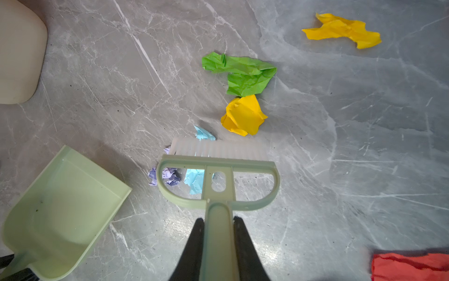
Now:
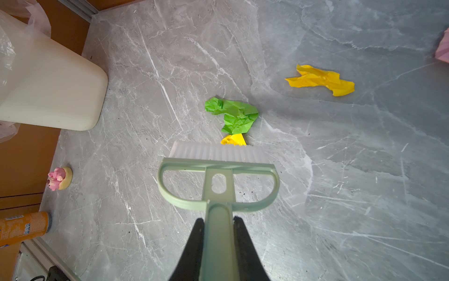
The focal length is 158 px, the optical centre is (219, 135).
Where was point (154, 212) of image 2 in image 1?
[137, 204]
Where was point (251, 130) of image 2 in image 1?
[265, 91]
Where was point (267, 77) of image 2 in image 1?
[280, 27]
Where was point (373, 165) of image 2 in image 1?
[399, 122]
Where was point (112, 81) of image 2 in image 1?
[55, 33]
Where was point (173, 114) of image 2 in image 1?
[156, 76]
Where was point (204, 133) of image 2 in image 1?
[201, 99]
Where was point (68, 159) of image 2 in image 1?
out of view
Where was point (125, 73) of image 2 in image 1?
[75, 22]
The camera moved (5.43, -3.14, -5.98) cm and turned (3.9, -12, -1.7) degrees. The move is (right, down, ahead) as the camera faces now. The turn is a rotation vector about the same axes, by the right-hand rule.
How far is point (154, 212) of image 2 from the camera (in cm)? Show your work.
Same point in image 1: (137, 204)
Lens distortion: small, but non-square pixels can throw off triangulation
Depth ≈ 32.2 cm
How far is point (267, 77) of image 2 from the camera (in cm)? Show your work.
Same point in image 1: (280, 27)
Lens distortion: small, but non-square pixels can throw off triangulation
Depth ≈ 27.1 cm
